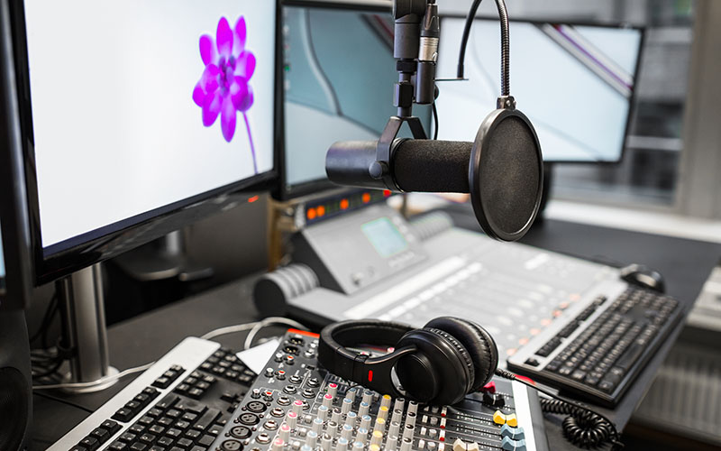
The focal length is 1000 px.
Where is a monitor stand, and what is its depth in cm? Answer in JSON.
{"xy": [85, 329], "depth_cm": 131.6}
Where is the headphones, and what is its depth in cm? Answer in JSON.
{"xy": [412, 358], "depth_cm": 116.8}
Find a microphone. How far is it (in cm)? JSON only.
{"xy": [459, 170], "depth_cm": 102.5}
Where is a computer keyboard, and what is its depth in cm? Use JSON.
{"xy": [599, 344], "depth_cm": 146.7}
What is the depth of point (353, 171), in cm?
112.6
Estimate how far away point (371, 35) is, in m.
1.732
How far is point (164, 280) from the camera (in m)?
1.761
